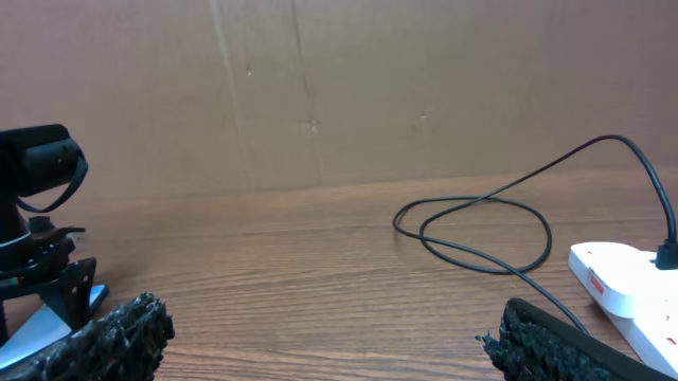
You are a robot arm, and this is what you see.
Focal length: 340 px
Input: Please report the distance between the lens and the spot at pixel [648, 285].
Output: 25.7 centimetres
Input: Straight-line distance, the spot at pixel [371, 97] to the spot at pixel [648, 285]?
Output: 42.9 centimetres
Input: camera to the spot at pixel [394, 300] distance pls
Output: 35.4 centimetres
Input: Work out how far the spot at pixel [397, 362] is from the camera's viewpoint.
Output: 28.8 centimetres
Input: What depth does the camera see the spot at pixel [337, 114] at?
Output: 59.7 centimetres
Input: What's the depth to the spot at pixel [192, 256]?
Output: 49.1 centimetres
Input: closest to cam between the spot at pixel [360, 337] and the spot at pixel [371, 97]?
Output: the spot at pixel [360, 337]
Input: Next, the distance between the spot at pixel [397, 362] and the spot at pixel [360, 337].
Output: 4.3 centimetres
